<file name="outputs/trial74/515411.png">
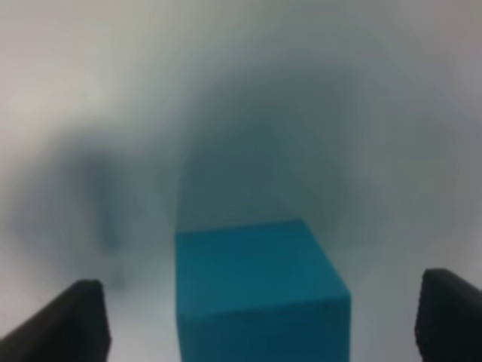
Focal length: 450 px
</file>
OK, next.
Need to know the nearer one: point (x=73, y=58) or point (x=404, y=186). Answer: Of point (x=73, y=58) and point (x=404, y=186), the lower depth value goes to point (x=73, y=58).
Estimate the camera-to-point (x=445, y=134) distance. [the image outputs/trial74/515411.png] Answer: Point (x=445, y=134) is at a depth of 12.3 cm.
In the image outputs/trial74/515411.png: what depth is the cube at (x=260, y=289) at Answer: From the lens, the cube at (x=260, y=289) is about 9.9 cm away.
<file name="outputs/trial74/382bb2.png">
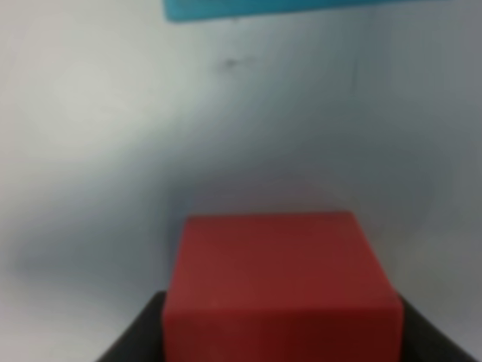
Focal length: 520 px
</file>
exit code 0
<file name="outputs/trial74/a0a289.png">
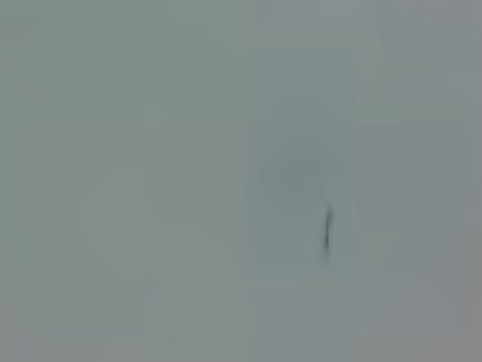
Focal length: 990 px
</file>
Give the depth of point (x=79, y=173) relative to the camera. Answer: Seen from the camera, point (x=79, y=173) lies at a depth of 46.0 cm.
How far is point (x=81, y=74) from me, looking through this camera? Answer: The camera is separated from point (x=81, y=74) by 50.2 cm.
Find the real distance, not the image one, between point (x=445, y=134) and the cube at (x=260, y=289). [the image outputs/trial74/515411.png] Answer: The Euclidean distance from point (x=445, y=134) to the cube at (x=260, y=289) measures 6.7 cm.
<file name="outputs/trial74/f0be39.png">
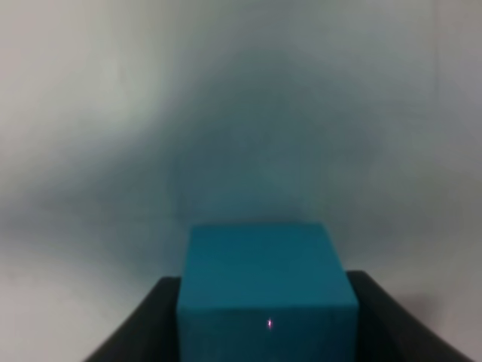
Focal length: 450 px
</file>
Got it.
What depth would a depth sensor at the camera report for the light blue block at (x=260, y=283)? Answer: Relative to the camera, the light blue block at (x=260, y=283) sits at a depth of 10.9 cm.
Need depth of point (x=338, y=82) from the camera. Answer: The depth of point (x=338, y=82) is 12.2 cm.
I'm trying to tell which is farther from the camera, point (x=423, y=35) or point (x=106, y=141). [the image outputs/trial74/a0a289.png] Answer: Of point (x=423, y=35) and point (x=106, y=141), the one sitting further away is point (x=423, y=35).
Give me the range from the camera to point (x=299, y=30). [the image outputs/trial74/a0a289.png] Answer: The camera is separated from point (x=299, y=30) by 55.0 cm.
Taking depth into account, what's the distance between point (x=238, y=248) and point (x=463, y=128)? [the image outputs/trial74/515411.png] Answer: Measured point to point, point (x=238, y=248) and point (x=463, y=128) are 6.9 cm apart.
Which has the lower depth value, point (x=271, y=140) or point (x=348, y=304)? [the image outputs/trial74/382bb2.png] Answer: Of point (x=271, y=140) and point (x=348, y=304), the shallower in depth is point (x=348, y=304).
